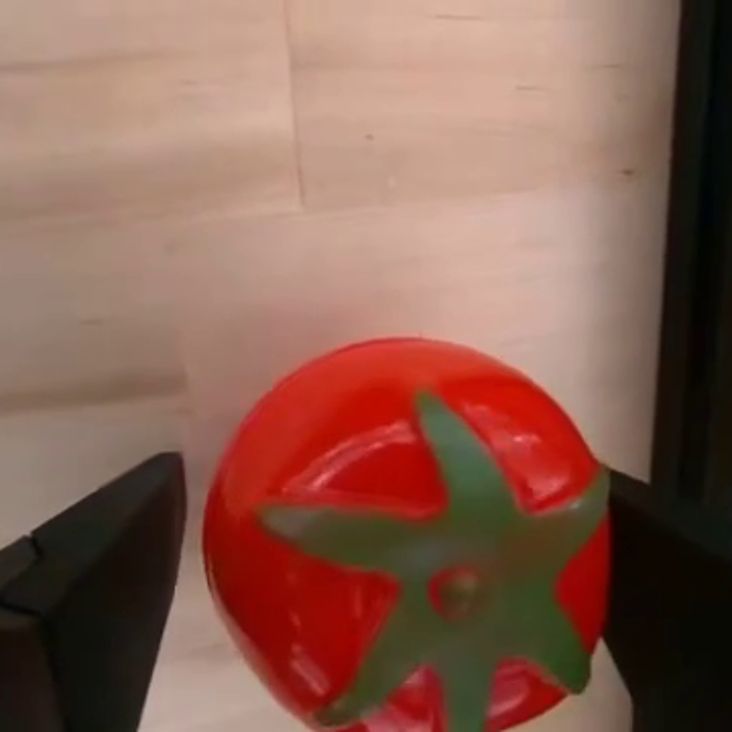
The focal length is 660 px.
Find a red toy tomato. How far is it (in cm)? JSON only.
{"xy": [407, 509], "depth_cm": 7.5}
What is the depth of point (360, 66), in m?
0.107
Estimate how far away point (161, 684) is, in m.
0.125
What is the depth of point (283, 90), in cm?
10.5
